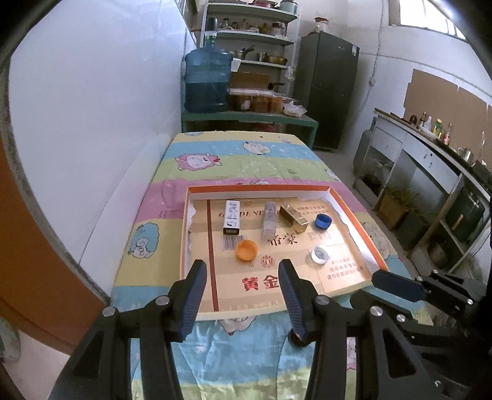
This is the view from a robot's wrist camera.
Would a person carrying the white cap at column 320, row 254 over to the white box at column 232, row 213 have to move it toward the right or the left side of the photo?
left

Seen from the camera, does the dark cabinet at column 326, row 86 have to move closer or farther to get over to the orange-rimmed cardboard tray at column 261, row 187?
closer

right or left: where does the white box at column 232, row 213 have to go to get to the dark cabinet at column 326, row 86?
right

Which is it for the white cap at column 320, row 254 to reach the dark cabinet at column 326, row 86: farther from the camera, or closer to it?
farther

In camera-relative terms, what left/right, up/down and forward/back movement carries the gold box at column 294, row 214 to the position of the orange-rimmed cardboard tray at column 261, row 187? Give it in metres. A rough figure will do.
left: 0.05 m; up: 0.05 m; forward: 0.04 m

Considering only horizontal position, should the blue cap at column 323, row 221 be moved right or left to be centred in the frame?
left

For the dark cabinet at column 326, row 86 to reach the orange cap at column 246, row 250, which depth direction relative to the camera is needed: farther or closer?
closer

